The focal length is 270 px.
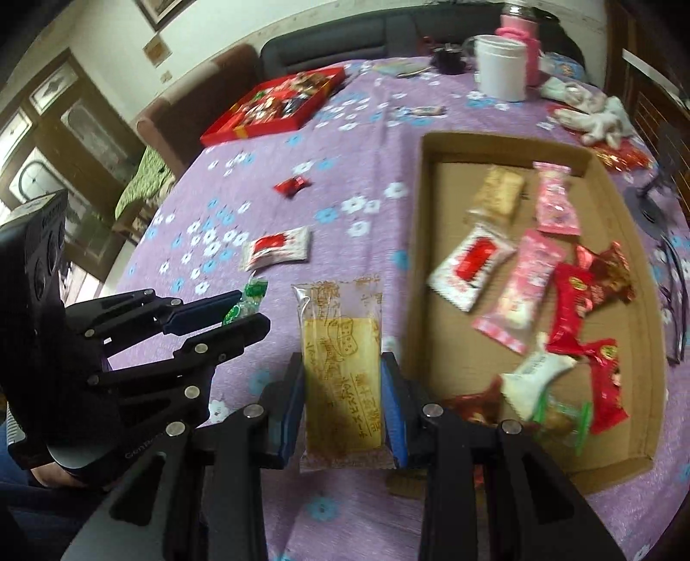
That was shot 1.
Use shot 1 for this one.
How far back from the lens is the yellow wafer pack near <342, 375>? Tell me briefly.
Somewhere near 4.4 in.
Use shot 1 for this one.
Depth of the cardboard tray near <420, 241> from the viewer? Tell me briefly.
7.4 in from the camera.
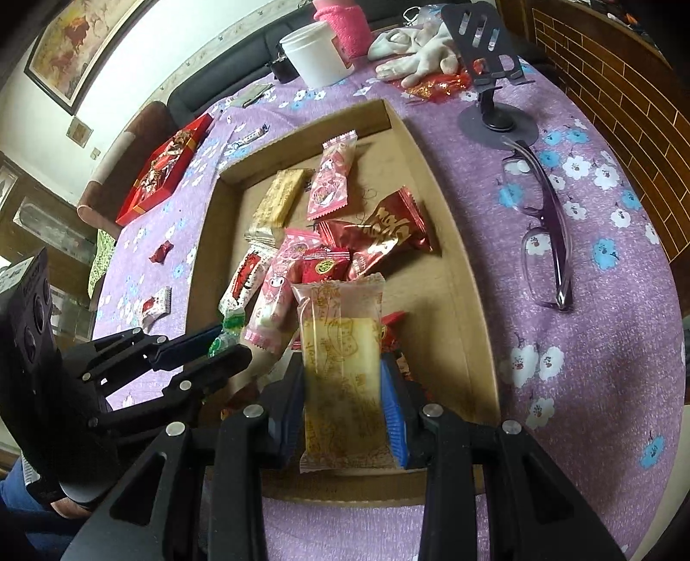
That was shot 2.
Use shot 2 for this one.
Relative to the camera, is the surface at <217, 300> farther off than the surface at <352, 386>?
yes
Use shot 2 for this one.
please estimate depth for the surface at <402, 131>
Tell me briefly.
Somewhere near 7.4 in.
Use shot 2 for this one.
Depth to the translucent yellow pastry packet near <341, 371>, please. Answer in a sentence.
The translucent yellow pastry packet near <341, 371> sits about 4.3 in away.
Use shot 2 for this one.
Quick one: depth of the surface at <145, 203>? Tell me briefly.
Roughly 16.9 in.
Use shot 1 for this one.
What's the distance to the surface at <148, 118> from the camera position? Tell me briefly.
33.0 in.
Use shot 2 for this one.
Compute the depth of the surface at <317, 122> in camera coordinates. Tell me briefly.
8.8 in or so.
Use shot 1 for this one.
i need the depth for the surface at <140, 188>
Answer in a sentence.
The surface at <140, 188> sits about 64.4 in away.
